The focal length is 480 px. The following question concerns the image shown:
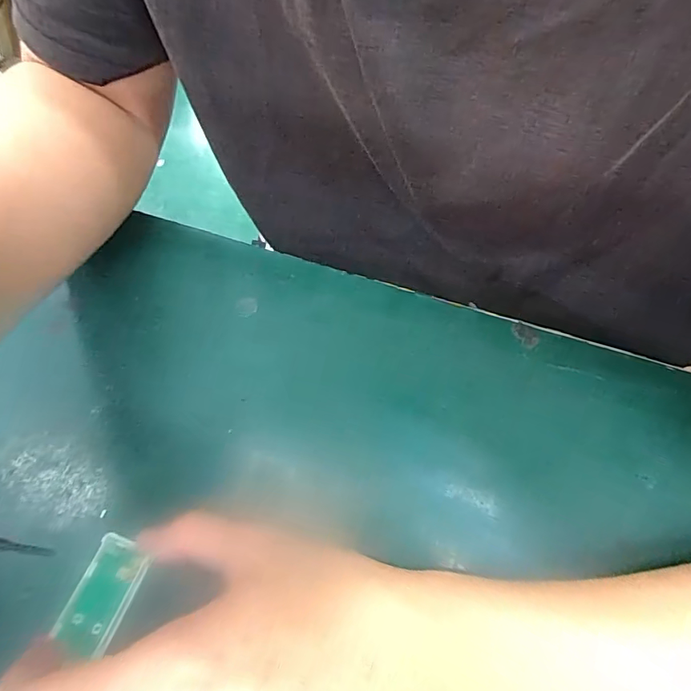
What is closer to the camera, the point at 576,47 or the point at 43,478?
the point at 576,47

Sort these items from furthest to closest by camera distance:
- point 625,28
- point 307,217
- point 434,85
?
point 307,217 > point 434,85 > point 625,28

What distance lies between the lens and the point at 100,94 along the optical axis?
0.925 ft

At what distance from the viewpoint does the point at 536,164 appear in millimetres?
205

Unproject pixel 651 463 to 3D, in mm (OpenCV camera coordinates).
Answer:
(143, 55, 226)

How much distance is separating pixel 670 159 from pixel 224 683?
234mm

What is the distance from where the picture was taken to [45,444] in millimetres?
250

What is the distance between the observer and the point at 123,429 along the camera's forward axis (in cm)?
25.2

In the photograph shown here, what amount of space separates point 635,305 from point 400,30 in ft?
0.56

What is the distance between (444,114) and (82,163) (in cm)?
18.4

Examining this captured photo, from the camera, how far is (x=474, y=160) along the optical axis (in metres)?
0.22

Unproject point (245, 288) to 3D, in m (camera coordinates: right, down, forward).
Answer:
(-0.059, -0.033, 0.284)

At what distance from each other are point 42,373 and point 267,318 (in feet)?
0.42

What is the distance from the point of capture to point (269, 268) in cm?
29.2

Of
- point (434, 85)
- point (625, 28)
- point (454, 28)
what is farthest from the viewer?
point (434, 85)

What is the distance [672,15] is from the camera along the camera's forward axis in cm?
14.3

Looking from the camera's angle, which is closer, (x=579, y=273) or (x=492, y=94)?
(x=492, y=94)

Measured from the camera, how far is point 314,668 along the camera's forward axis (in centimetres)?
15.2

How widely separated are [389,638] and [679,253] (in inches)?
7.51

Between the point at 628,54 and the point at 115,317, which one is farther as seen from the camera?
the point at 115,317

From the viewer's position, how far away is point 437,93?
204 mm

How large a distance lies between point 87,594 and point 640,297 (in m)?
0.29

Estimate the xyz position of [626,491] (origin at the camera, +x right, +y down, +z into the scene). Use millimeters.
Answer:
(128, 66, 219)
